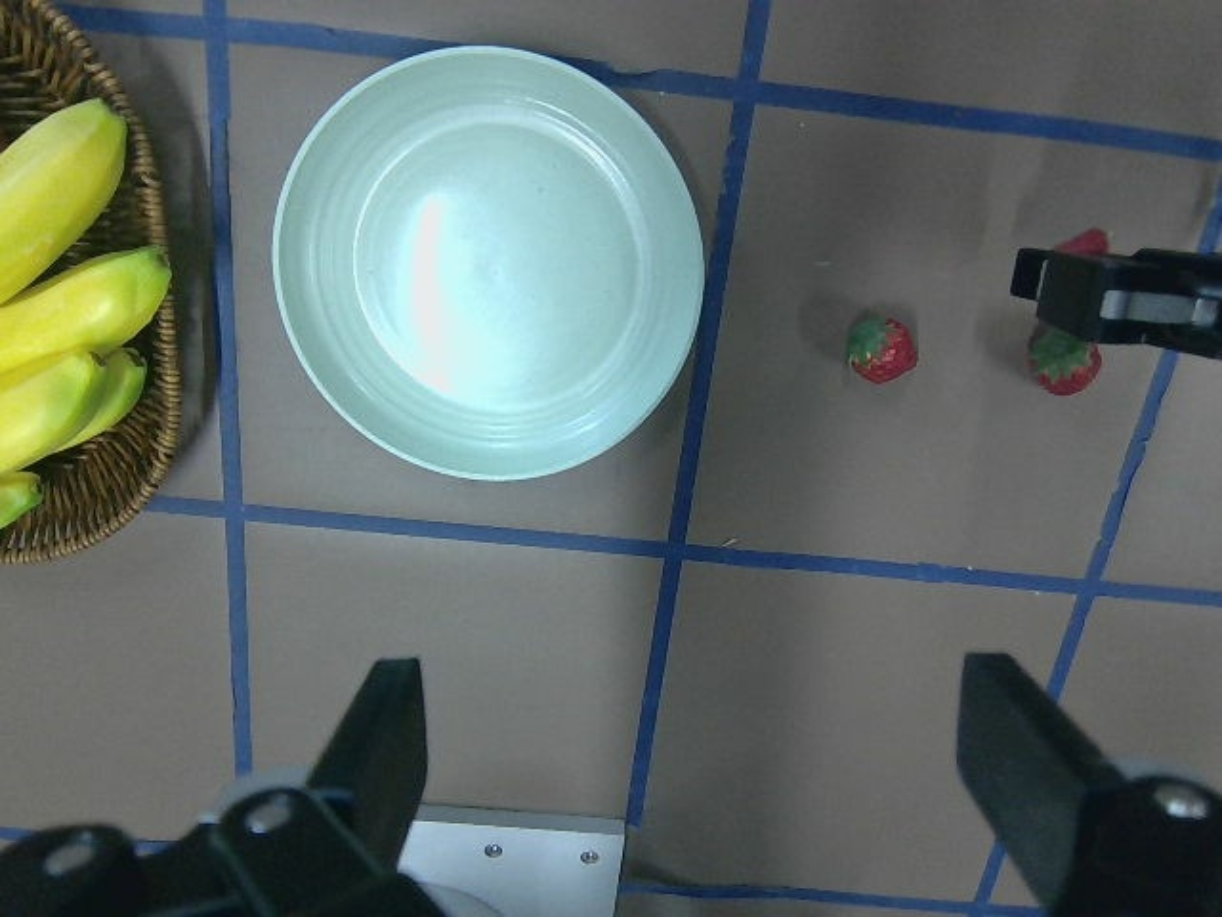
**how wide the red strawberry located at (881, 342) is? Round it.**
about 0.03 metres

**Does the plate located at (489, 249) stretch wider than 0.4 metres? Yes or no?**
no

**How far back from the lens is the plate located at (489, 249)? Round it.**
about 0.42 metres

